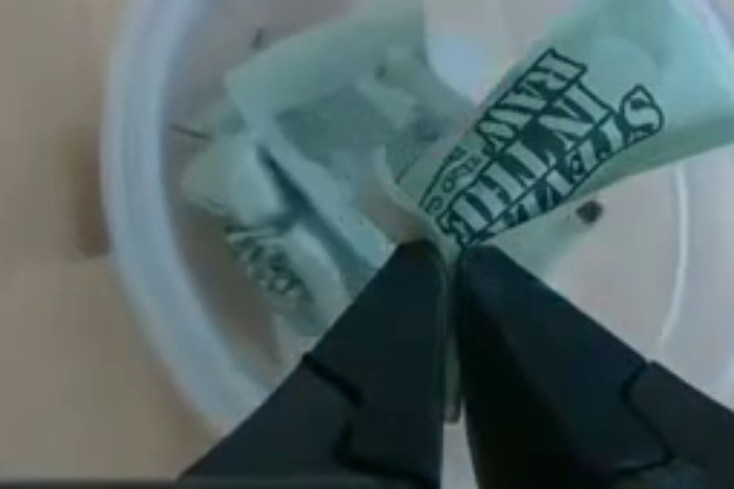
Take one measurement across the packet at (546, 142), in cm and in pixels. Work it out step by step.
Physical size ~ 4.2 cm
Edge pixels: (426, 221), (708, 37)
Apparent size = sqrt((708 - 426)**2 + (221 - 37)**2) = 337 px
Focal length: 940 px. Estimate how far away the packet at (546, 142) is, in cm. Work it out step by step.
Distance = focal length * physical size / apparent size = 940 * 4.2 / 337 = 11.7 cm
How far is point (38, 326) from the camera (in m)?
0.150
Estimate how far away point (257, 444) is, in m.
0.063
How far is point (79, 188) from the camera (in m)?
0.159
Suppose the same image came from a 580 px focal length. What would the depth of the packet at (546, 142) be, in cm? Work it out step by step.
Distance = focal length * physical size / apparent size = 580 * 4.2 / 337 = 7.2 cm
